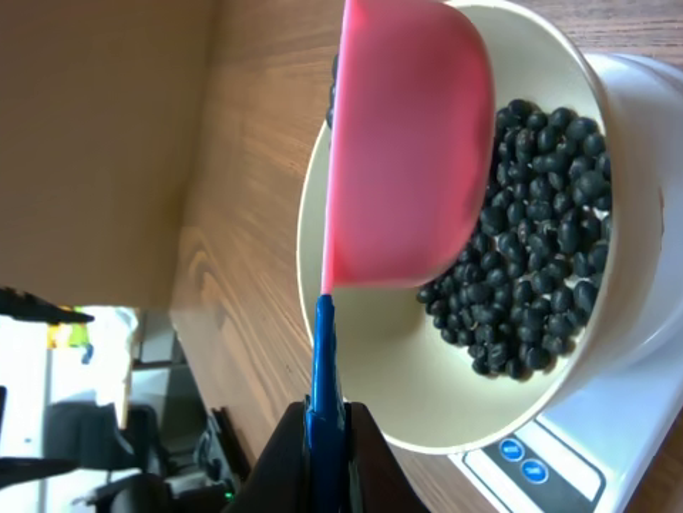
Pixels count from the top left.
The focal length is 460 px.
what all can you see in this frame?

A pink spatula-like tool with a blue handle, a cream bowl of black beans, a white scale with blue buttons, and a wood-grain surface.

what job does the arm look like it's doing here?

It looks like it's scooping or pouring black beans at a bowl on a scale, probably to weigh them.

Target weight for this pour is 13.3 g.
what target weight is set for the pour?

The target is 13.3 g.

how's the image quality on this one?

A bit soft, bright background at lower left

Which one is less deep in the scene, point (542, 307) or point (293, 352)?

Point (542, 307).

